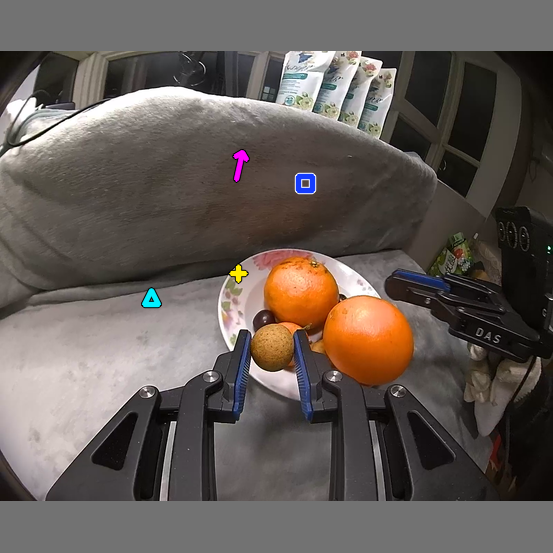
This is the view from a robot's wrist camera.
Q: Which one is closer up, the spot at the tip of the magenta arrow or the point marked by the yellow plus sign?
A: The spot at the tip of the magenta arrow
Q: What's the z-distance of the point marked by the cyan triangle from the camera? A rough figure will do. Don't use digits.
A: Twenty centimetres
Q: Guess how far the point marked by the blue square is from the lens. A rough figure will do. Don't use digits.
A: Twenty-one centimetres
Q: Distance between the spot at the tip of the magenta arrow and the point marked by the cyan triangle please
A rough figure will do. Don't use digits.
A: Seventeen centimetres
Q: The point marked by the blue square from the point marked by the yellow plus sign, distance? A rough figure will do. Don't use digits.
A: Twelve centimetres
